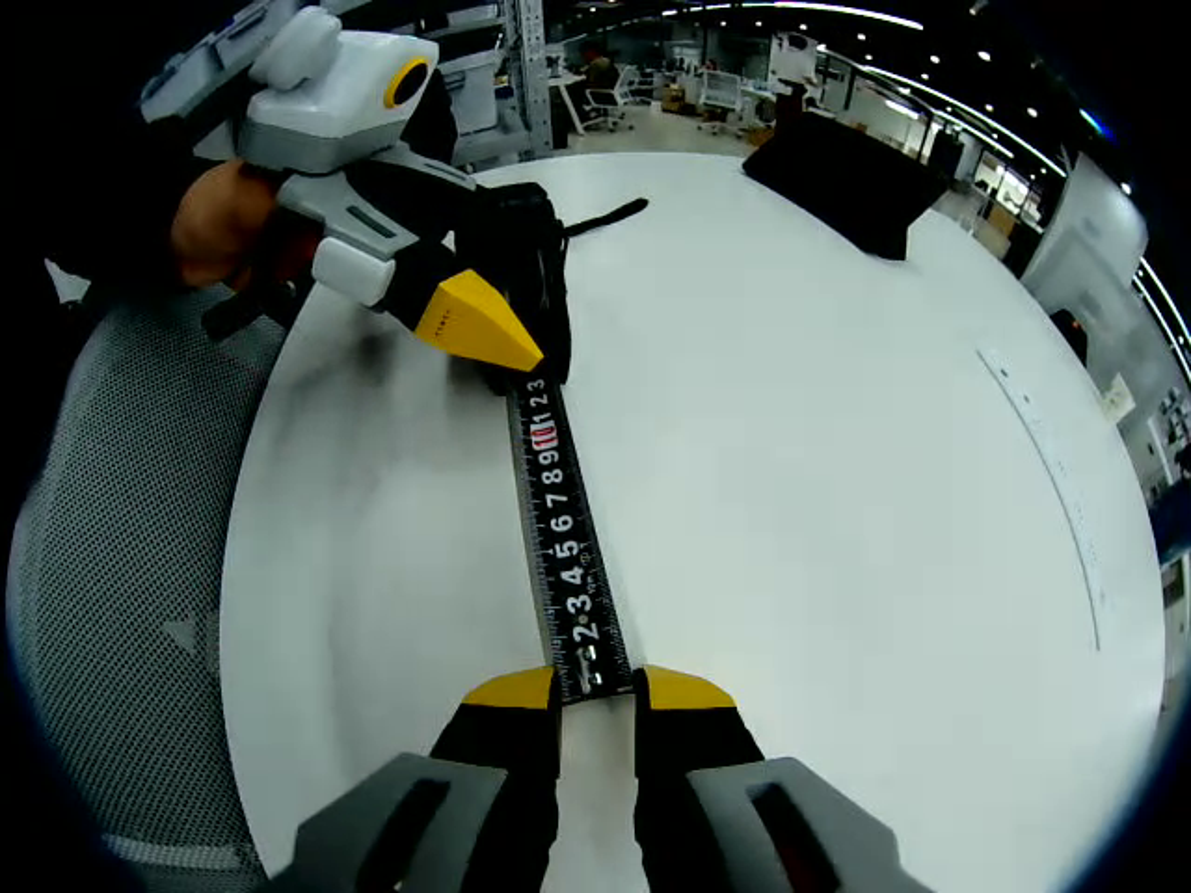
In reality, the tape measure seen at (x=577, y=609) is 22 mm wide.
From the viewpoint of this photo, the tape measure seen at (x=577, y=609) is 114 mm away.
